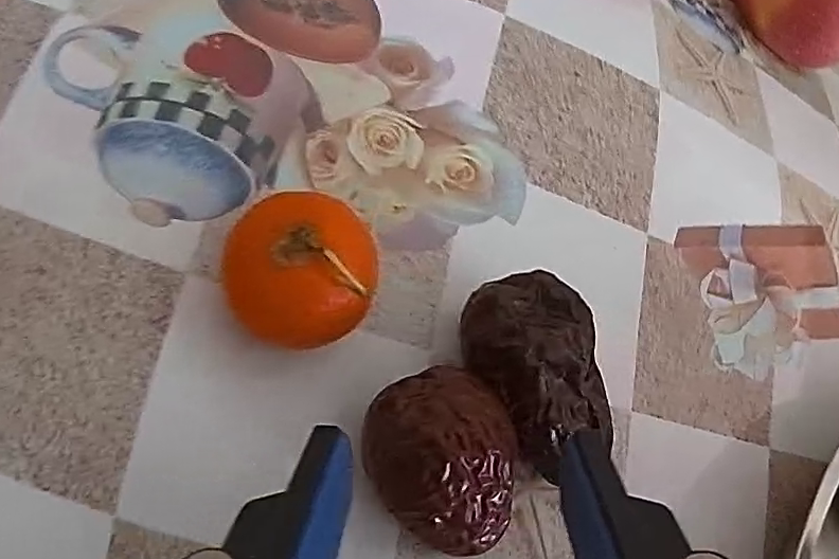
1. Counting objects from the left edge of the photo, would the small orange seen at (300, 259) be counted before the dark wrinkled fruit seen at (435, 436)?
yes
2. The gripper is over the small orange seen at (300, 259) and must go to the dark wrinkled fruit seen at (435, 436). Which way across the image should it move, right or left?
right
